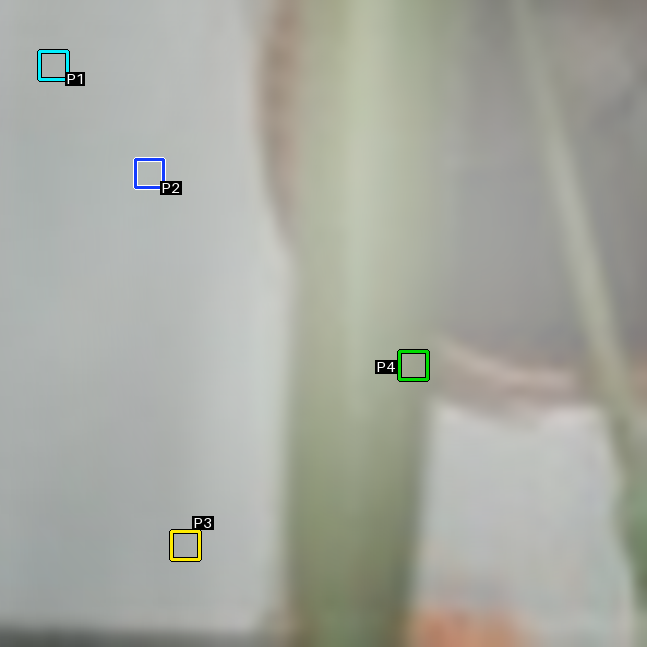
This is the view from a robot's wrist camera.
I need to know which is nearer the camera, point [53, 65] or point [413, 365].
point [413, 365]
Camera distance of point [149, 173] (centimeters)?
38.6
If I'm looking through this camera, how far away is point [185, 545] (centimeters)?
41.0
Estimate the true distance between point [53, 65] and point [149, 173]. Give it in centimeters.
2.9
